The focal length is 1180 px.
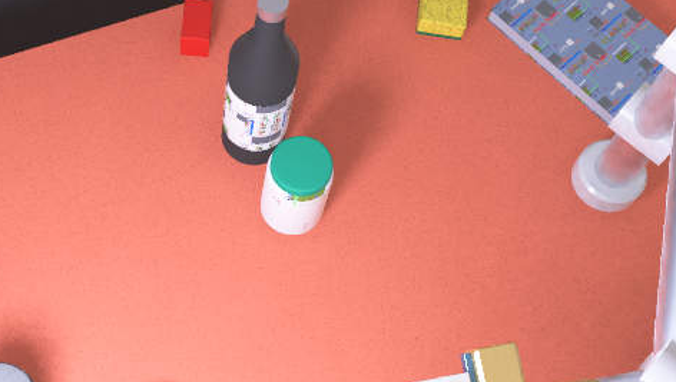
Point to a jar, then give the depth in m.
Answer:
(297,185), 1.256 m

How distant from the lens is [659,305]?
0.988 metres

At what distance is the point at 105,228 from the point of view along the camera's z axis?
1340mm

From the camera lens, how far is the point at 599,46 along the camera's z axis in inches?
59.06

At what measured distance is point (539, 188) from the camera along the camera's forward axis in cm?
143.4

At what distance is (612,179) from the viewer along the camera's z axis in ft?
4.563

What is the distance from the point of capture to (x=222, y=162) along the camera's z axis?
4.568 feet

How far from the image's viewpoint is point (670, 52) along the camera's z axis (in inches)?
40.64

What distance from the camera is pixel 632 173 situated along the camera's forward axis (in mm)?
1370
